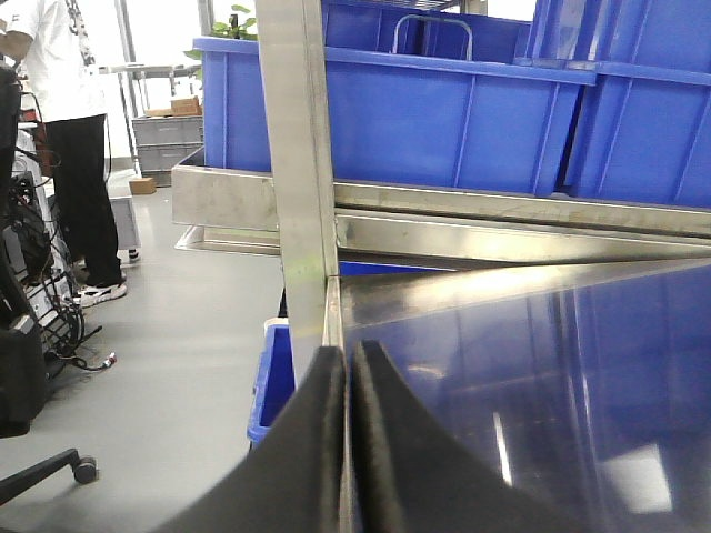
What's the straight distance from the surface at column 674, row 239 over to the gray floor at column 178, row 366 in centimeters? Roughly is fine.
~157 cm

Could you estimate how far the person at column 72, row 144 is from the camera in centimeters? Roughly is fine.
~214 cm

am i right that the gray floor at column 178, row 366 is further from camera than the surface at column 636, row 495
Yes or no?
Yes

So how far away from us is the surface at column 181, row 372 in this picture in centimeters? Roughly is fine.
~180 cm

